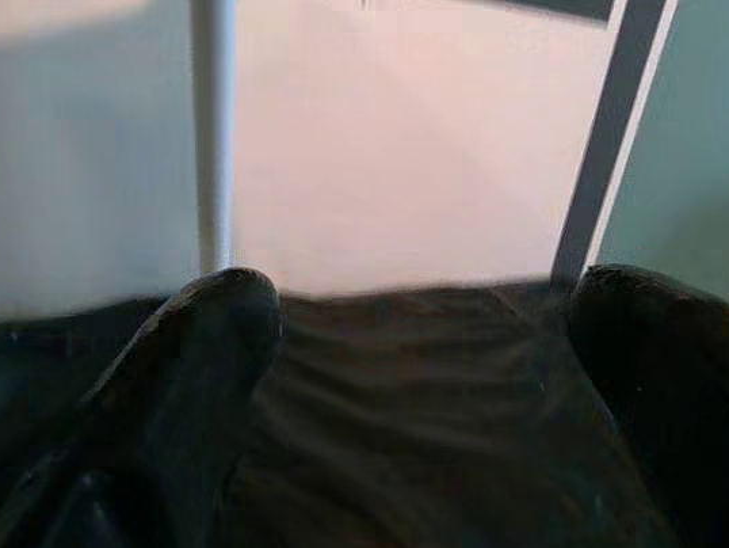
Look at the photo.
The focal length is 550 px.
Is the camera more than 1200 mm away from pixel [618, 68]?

no

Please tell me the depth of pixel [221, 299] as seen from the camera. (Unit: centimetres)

8.2

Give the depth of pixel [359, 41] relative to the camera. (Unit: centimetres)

58.5

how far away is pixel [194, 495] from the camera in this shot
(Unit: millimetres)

68

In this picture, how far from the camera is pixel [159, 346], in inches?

2.7

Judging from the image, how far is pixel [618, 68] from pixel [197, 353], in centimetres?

81.5

